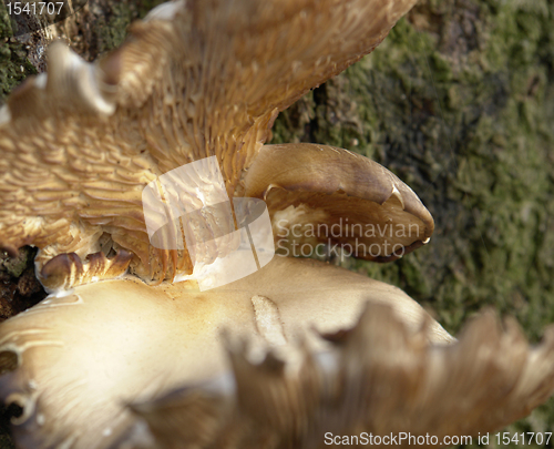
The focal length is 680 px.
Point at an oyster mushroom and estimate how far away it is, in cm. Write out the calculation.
Pixel: (339, 200)
Edge pixels: (250, 169), (430, 235)
Apparent span = √((430 − 250)² + (235 − 169)²) = 192 px
Physical span ≈ 4.3 cm
Distance = focal length × physical span / apparent span = 680 × 4.3 / 192 = 15.2 cm
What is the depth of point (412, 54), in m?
0.206
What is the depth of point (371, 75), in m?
0.203
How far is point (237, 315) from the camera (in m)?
0.142
